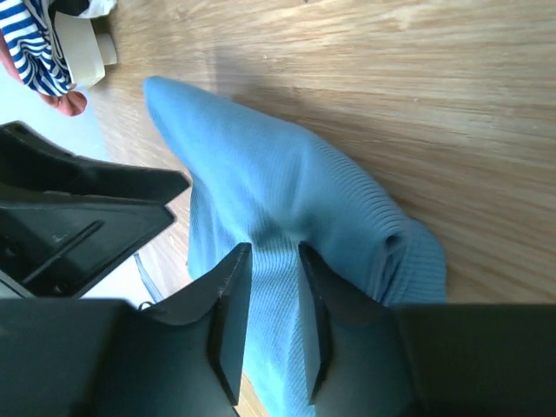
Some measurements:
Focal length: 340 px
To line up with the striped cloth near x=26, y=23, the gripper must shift left.
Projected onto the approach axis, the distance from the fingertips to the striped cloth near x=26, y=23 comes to 19.8 centimetres.
